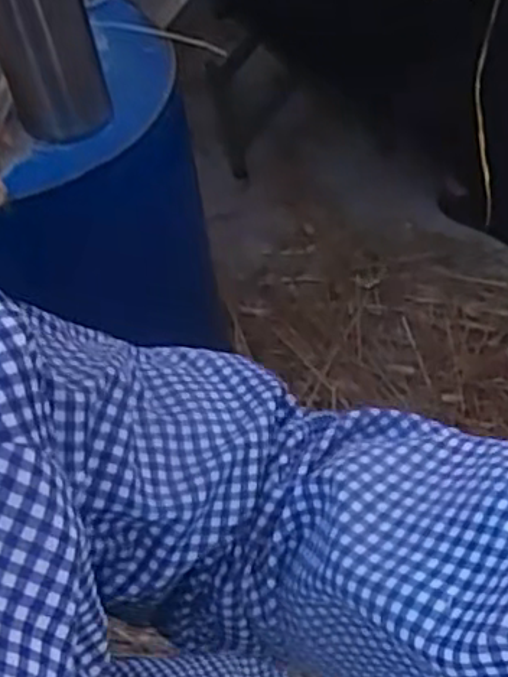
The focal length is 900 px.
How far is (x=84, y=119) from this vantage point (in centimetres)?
84.8

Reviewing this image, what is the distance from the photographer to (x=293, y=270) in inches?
55.11

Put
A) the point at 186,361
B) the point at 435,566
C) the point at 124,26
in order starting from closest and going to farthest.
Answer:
the point at 435,566 → the point at 186,361 → the point at 124,26

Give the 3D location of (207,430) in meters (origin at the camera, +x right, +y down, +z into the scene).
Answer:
(-0.019, 0.038, 0.362)

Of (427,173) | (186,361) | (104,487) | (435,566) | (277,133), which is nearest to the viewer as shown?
(435,566)

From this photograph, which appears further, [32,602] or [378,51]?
[378,51]

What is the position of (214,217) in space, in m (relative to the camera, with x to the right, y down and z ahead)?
(-0.058, -0.183, 1.441)

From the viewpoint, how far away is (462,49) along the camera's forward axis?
1.164m

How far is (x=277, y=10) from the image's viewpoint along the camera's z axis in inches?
52.21

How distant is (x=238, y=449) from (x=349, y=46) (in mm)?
1073

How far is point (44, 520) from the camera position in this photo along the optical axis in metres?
0.246

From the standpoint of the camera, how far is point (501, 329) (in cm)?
124.7

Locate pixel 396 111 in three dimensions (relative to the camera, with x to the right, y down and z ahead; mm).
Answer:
(217, -337, 1400)

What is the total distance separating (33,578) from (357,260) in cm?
114.0

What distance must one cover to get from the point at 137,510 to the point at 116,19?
2.377ft

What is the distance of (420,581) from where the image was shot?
0.277 metres

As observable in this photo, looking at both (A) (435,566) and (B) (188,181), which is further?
(B) (188,181)

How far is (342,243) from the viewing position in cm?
141.6

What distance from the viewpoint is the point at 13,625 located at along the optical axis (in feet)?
0.767

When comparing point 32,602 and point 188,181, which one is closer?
point 32,602

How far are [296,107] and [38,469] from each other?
54.59 inches

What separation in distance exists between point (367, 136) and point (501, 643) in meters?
1.323

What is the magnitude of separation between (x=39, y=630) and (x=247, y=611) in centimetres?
13.7
